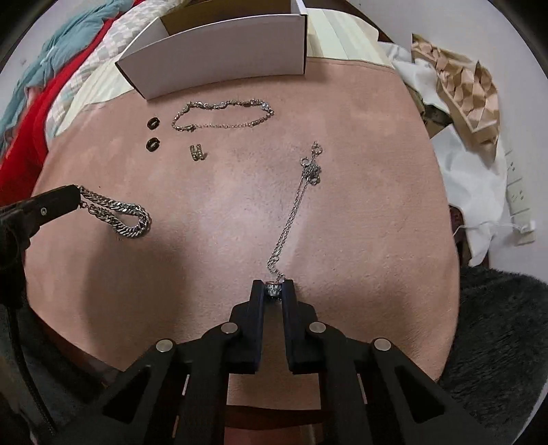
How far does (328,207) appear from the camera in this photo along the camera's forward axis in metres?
0.138

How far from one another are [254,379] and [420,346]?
0.410ft

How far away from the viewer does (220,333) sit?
0.069 m

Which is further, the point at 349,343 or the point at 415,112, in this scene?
the point at 415,112

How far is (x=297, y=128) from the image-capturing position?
15.1 centimetres

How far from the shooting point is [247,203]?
143mm

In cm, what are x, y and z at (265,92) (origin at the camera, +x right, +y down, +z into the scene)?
(-0.7, -12.8, 16.2)

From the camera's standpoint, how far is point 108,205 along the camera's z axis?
146 millimetres

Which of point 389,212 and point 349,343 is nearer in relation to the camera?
point 349,343

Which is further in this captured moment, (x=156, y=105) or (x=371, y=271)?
(x=156, y=105)

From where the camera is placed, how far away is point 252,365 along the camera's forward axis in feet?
0.200

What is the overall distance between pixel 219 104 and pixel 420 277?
0.717 feet

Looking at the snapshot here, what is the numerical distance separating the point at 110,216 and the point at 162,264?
74 millimetres

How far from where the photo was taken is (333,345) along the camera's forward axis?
0.062m

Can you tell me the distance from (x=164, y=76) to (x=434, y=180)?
271mm

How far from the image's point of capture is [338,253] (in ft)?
0.433

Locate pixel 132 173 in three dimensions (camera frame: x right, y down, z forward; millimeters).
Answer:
(-129, -54, 158)

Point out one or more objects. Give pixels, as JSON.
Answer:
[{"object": "thin silver necklace", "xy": [294, 208]}]
